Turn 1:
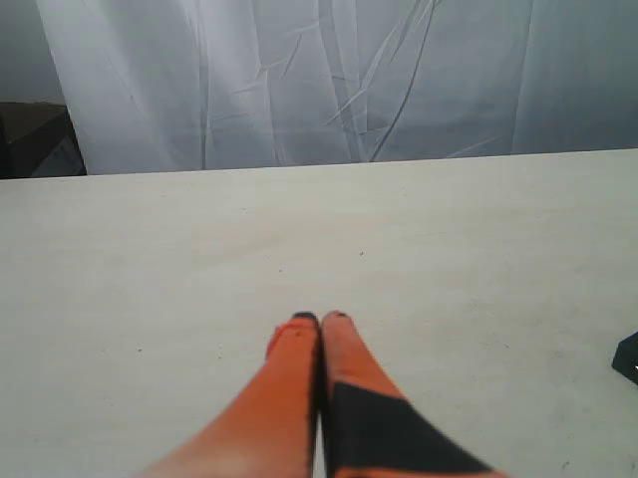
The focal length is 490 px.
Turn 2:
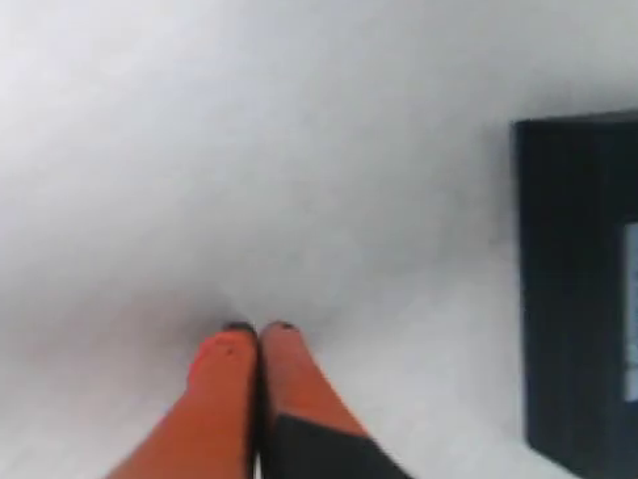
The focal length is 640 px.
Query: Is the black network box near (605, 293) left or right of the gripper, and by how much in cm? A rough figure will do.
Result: Right by 7 centimeters
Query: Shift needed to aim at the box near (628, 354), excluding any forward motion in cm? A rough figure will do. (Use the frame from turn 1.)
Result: Right by 22 centimeters, down by 14 centimeters
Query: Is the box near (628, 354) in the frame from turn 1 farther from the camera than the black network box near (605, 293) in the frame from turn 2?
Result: Yes
